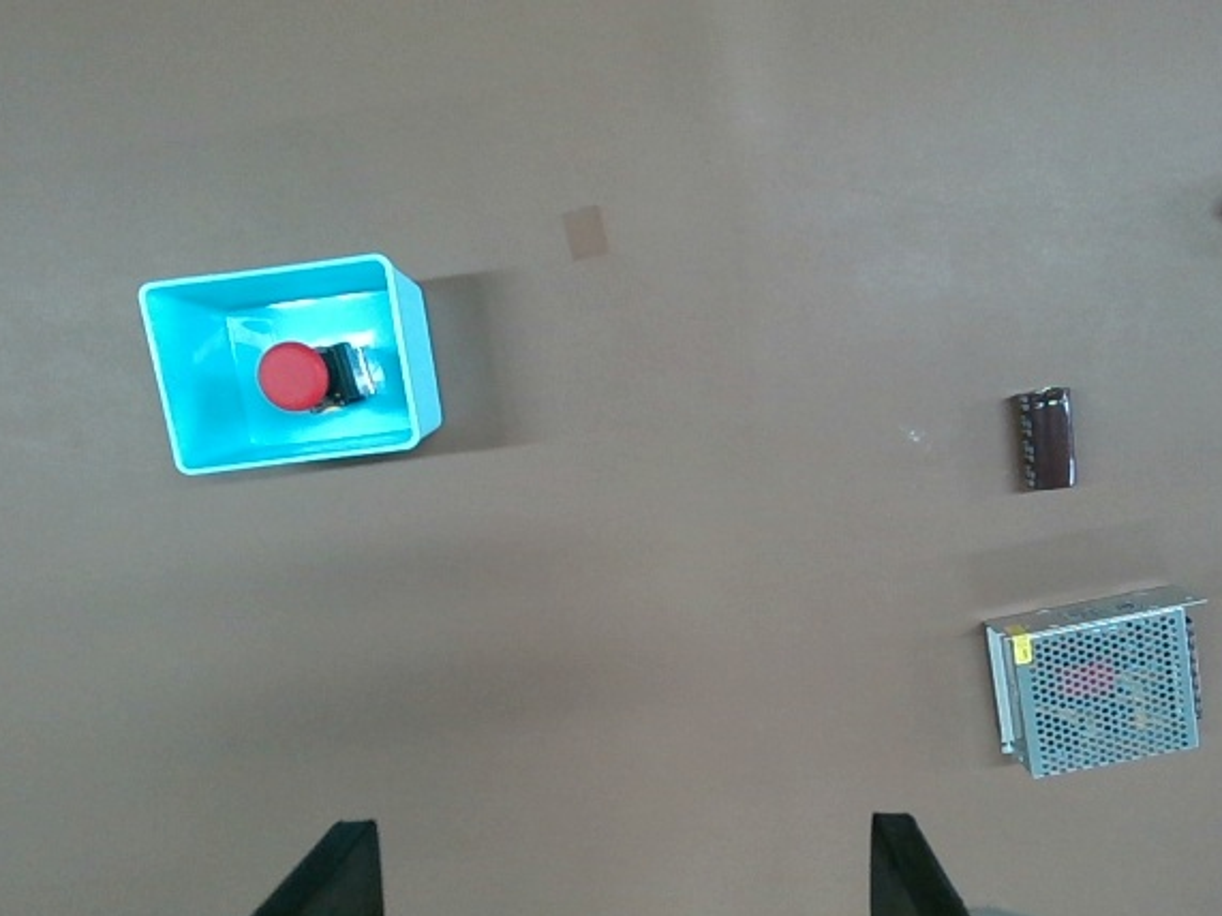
Input: If the cyan-blue box @ (212,326) were dragged vertically to the bottom of the photo, would the bottom-left quarter contain it?
Output: Yes.
Input: As a diptych made by cutting this image in two, which panel shows the cyan-blue box @ (212,326), left or right?
Output: Left.
